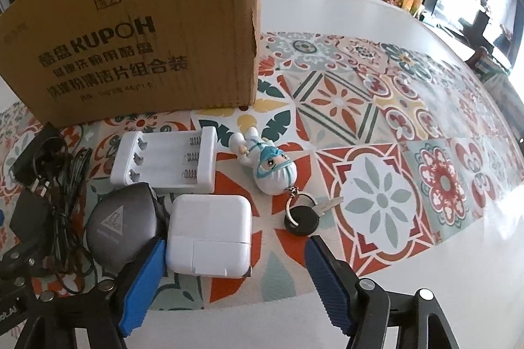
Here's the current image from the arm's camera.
Left or right: which way does the black-headed key @ (308, 216) travel to reach the patterned cloth @ (399, 132) in this shot?
Right
If the white charger @ (210, 228) were picked up and set down at the black-headed key @ (308, 216), which way would it have moved across the image: left or right?
Right
Across the image, toward the small figurine keychain @ (273, 168), which way does the patterned cloth @ (399, 132) need to go? Left or right?
Left
